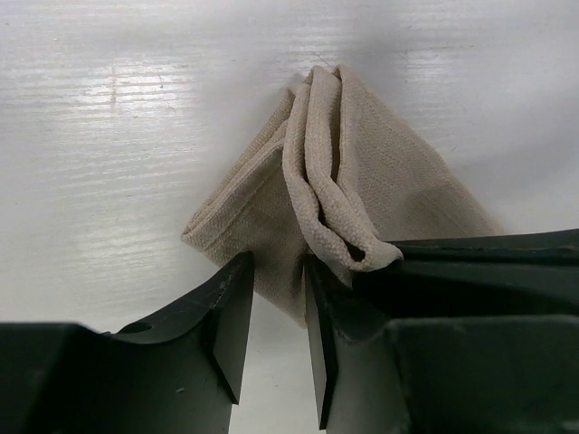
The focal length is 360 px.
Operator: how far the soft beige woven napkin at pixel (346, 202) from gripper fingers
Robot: 0.057 m
